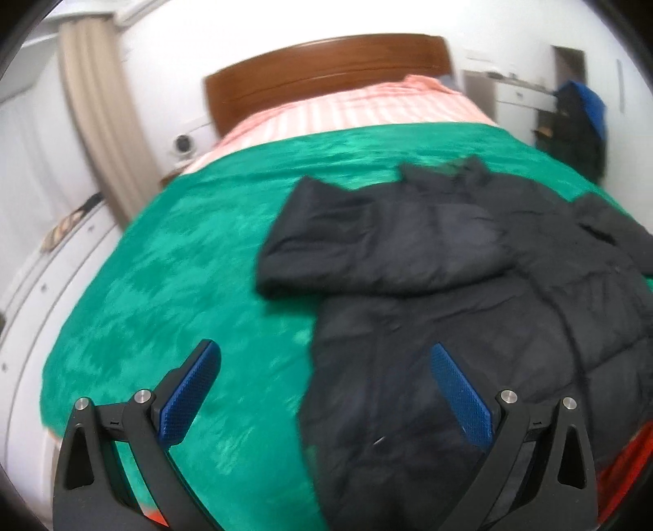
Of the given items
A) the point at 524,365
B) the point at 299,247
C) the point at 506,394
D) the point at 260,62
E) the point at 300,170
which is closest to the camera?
the point at 506,394

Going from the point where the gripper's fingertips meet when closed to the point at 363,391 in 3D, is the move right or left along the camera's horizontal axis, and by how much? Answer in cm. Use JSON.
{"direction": "right", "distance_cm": 2.9}

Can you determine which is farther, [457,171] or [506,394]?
[457,171]

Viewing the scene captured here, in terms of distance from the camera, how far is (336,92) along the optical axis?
58.58 inches

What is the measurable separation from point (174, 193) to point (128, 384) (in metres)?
0.807

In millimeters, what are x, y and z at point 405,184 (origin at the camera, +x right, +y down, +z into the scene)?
(152, -173, 452)

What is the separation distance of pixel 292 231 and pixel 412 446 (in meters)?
0.260

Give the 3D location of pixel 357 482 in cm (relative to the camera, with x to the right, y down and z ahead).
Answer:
(2.2, 15.0, 13.5)

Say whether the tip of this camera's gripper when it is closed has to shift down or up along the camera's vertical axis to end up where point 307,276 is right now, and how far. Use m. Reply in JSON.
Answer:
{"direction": "up", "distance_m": 0.031}

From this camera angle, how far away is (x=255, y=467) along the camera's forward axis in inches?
6.96

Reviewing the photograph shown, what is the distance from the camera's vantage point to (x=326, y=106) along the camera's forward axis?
4.315ft

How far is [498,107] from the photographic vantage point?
3.947ft

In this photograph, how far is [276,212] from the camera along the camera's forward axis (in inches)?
19.98

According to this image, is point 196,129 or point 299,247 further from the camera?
point 196,129

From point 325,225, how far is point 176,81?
2345 millimetres

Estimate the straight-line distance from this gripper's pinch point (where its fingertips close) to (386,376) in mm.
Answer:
87

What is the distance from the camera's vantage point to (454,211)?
0.985 feet

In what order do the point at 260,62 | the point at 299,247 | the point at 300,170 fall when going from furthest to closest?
the point at 260,62, the point at 300,170, the point at 299,247

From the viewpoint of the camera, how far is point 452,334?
19.8cm

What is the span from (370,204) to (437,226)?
0.097 metres

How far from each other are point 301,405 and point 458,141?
0.906 m

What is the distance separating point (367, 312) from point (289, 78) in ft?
6.297

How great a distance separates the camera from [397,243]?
28.8 cm

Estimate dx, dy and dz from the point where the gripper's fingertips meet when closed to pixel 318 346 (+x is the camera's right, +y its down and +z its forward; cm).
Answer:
(-0.8, 3.5, 10.6)

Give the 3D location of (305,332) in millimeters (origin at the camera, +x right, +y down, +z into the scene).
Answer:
(-23, 66, 280)

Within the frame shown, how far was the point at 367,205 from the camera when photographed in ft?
1.106
